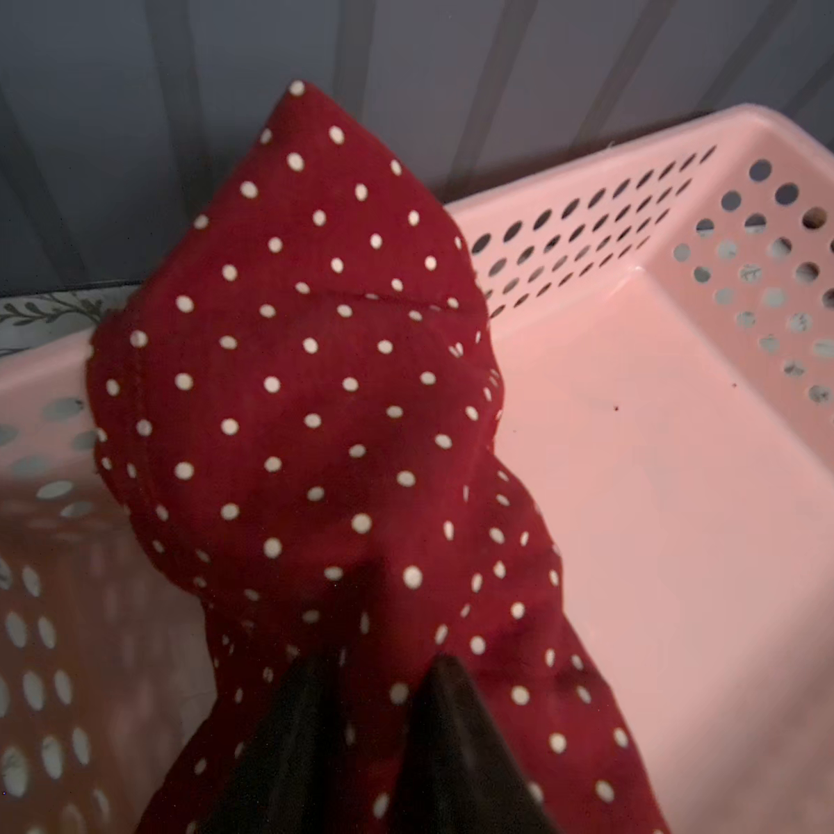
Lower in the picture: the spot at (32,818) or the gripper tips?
the spot at (32,818)
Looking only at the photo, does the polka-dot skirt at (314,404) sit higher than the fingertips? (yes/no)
yes
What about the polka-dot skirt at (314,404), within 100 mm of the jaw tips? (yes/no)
yes
